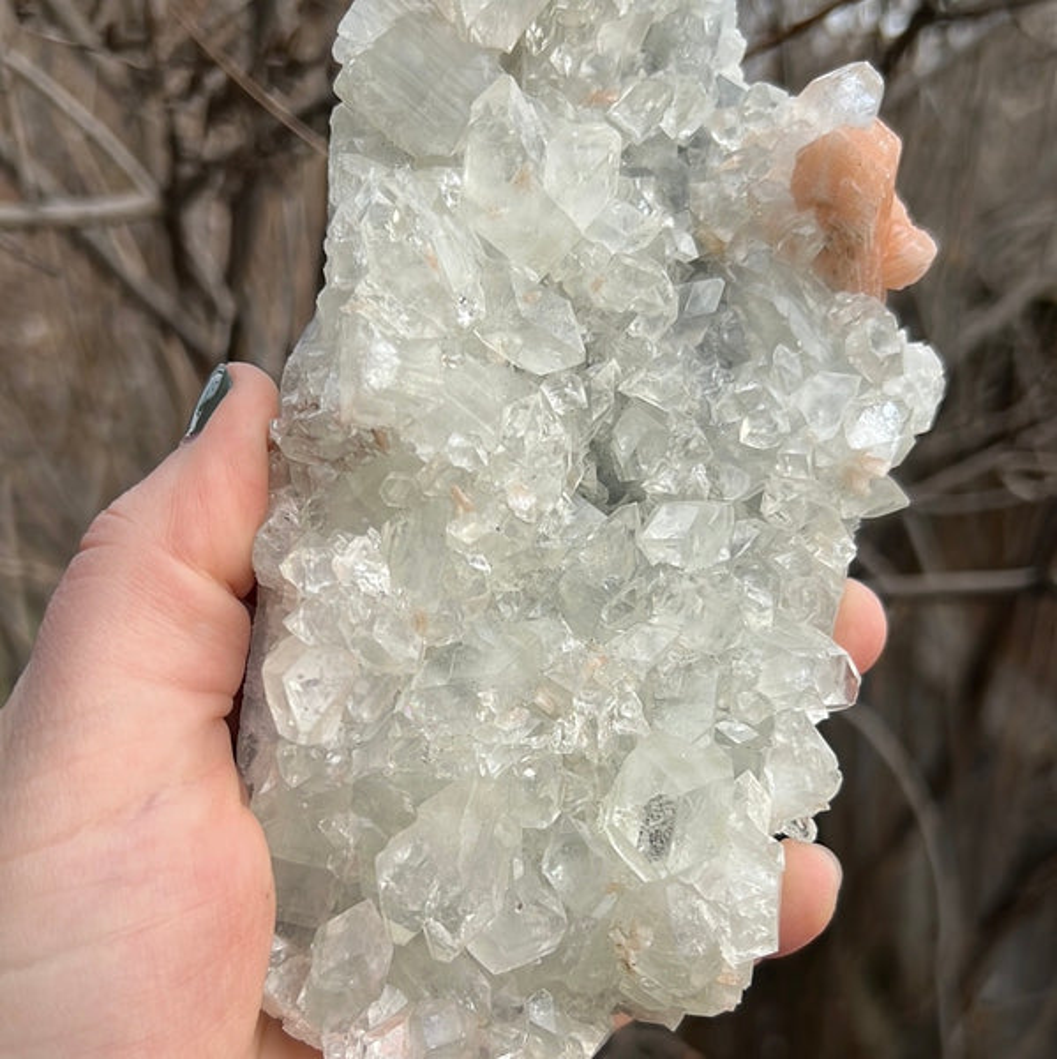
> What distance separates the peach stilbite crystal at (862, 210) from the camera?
Approx. 276mm.
